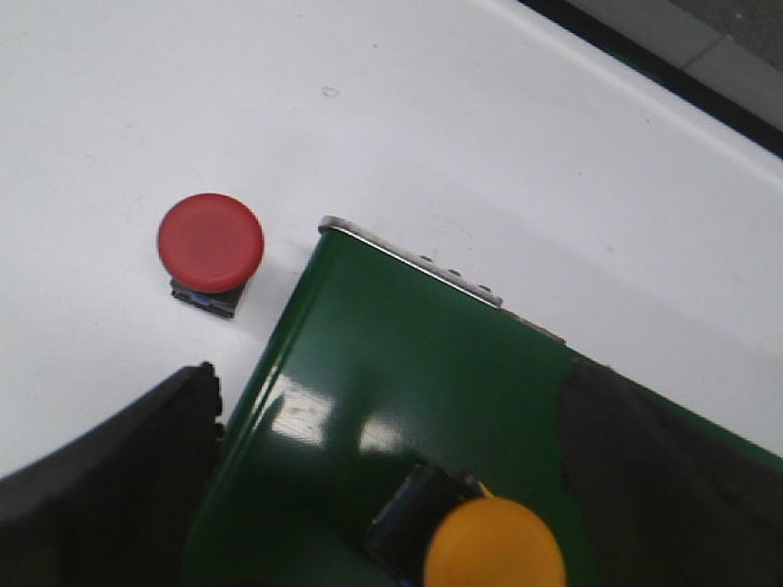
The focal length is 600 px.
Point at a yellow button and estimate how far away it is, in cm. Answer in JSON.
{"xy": [491, 543], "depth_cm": 15.3}
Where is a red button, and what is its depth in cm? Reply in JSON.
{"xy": [211, 237], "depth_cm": 22.6}
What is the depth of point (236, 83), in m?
0.321
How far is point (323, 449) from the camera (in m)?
0.224
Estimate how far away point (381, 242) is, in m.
0.244
